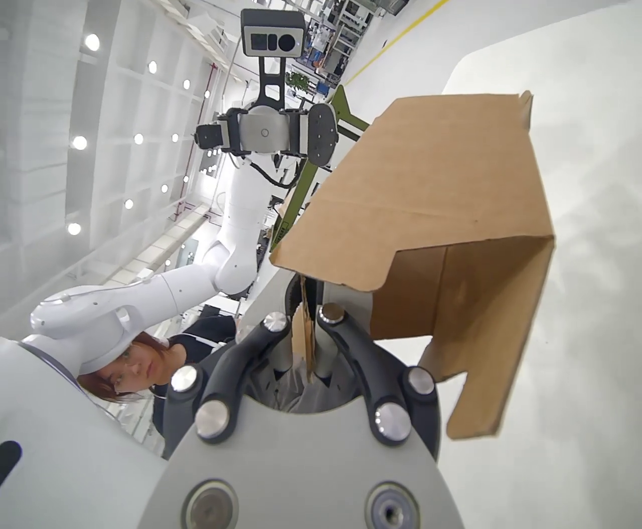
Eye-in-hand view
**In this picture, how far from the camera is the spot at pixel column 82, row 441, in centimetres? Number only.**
24.3

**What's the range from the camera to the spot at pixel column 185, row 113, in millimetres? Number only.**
5705

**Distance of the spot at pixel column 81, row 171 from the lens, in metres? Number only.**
3.745

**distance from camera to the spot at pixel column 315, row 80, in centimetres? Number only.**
477.0

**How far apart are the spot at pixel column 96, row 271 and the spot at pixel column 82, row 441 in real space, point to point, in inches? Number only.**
241.3

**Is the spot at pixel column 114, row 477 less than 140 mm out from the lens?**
nope

